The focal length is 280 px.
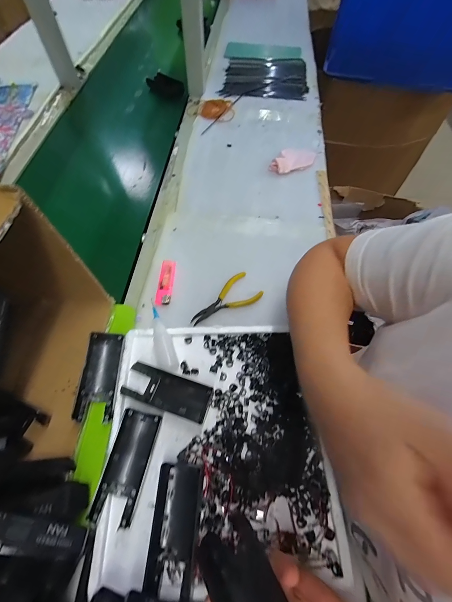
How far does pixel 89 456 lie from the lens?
317mm

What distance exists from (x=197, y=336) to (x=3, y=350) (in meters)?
0.24

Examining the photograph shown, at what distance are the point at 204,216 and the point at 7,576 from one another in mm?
504

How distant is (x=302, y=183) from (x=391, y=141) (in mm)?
800

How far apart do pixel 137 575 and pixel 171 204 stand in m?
0.53

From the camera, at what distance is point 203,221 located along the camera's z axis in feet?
1.68

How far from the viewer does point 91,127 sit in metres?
0.88

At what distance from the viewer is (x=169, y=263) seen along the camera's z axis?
17.97 inches

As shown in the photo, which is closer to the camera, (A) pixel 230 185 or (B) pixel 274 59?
(A) pixel 230 185

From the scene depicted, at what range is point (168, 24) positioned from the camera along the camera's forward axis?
1234 millimetres

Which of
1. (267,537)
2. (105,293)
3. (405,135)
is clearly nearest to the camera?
(267,537)

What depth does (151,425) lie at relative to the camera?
0.33 metres

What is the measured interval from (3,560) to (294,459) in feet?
0.95

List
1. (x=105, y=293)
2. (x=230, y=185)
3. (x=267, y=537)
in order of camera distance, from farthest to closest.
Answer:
(x=230, y=185) → (x=105, y=293) → (x=267, y=537)

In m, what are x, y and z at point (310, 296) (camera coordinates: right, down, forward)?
(0.089, -0.005, 0.288)

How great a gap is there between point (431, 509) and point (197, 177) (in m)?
0.58

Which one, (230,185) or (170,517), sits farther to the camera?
(230,185)

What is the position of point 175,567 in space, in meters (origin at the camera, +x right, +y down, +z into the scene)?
(-0.050, 0.262, 0.270)

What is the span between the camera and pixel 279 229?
1.670ft

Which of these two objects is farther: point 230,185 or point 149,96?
point 149,96

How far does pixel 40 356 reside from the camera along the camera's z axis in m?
0.37

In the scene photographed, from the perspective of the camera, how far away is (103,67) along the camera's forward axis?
81.9cm

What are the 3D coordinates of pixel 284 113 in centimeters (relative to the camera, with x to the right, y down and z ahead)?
(14.3, -46.4, 67.8)
